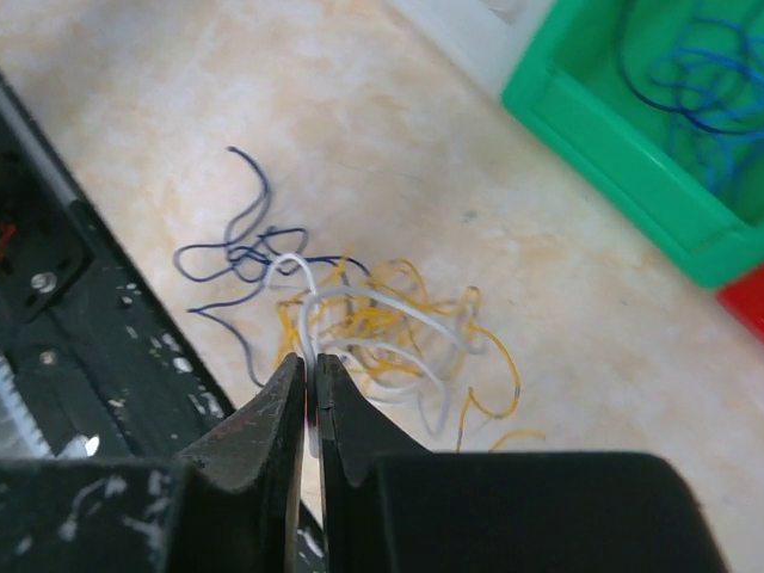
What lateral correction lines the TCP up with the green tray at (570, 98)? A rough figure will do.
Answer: Right: 0.10 meters
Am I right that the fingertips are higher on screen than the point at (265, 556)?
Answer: Yes
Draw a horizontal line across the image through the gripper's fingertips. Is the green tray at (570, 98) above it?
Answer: Yes
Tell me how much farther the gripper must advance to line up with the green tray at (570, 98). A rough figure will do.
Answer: 0.12 meters
